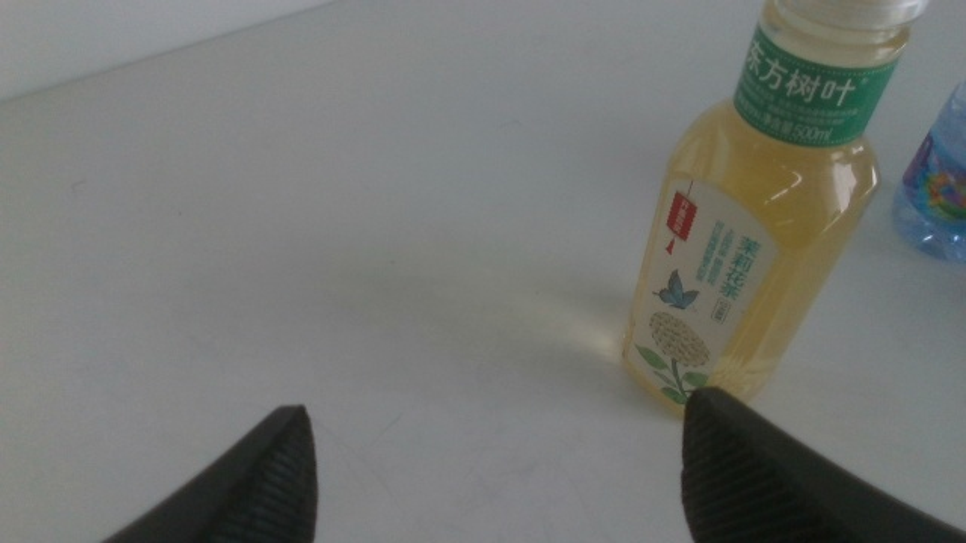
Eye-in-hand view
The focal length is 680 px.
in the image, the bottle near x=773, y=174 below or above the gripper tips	above
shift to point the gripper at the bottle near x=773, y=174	right by 0.082 m; up by 0.022 m
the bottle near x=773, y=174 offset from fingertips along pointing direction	0.100 m
